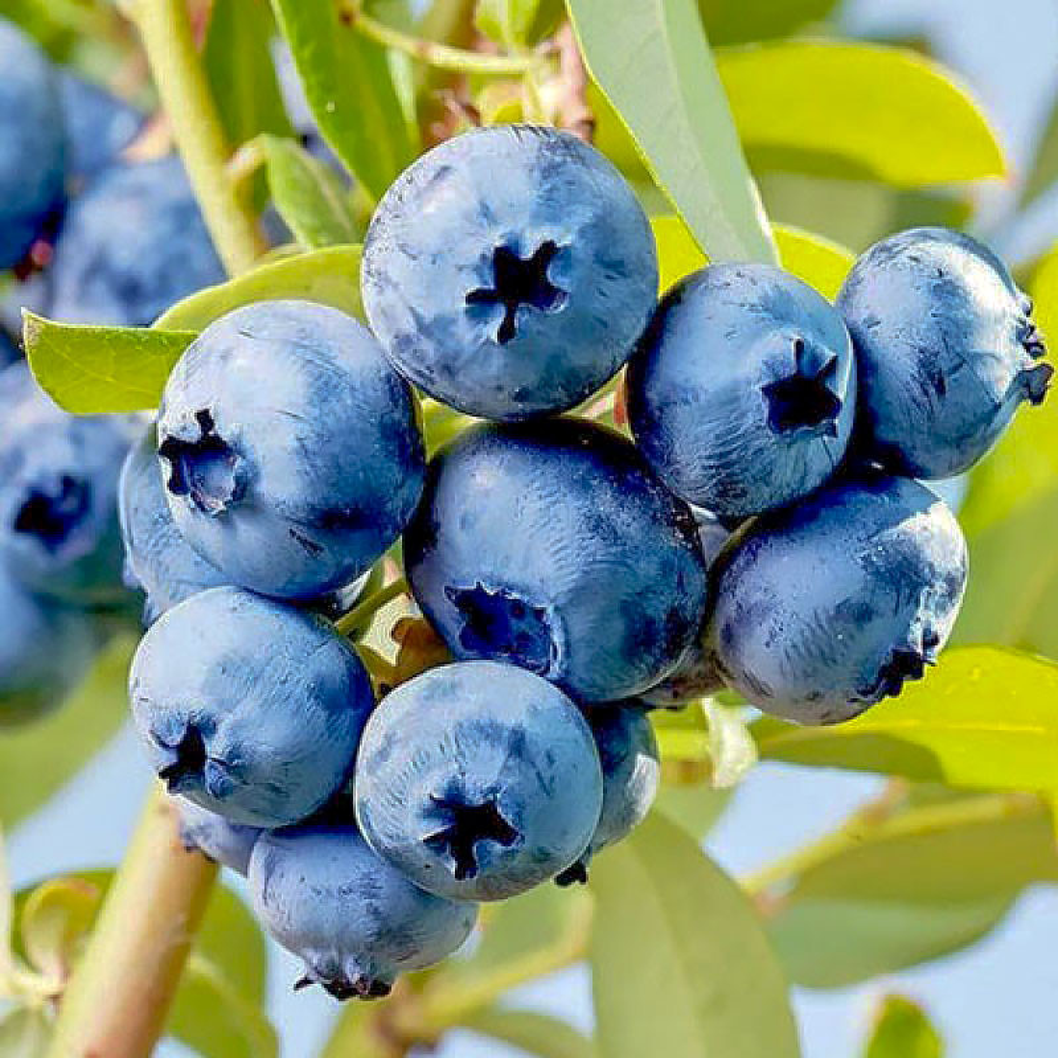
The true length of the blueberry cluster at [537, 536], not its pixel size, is 5 cm.
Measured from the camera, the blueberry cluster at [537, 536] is 16 cm away.
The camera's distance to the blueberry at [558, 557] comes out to 16 cm.
